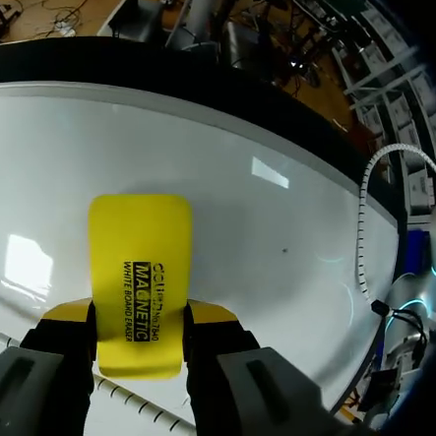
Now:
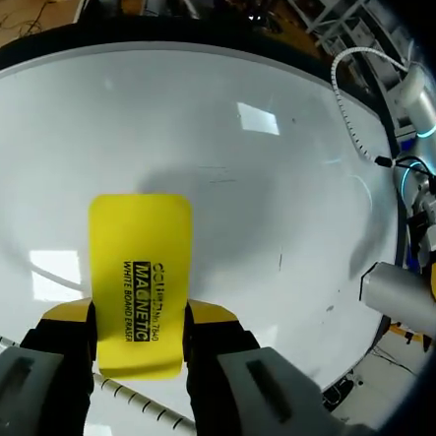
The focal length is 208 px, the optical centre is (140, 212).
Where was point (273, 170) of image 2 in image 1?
hidden
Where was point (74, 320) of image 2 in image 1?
on the gripper
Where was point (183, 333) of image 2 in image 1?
moved
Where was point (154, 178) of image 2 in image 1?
[48, 297]
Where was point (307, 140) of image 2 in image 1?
[291, 279]
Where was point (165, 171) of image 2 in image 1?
[62, 294]
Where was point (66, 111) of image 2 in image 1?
out of view
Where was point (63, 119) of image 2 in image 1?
out of view
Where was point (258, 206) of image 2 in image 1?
hidden
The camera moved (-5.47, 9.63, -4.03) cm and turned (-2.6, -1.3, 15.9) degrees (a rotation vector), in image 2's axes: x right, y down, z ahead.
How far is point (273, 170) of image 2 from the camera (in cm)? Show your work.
In image 1: hidden, so can't triangulate
Estimated depth: about 17.0 cm
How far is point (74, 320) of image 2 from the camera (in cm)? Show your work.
In image 1: it moves with the camera, so can't triangulate
Estimated depth: about 7.7 cm
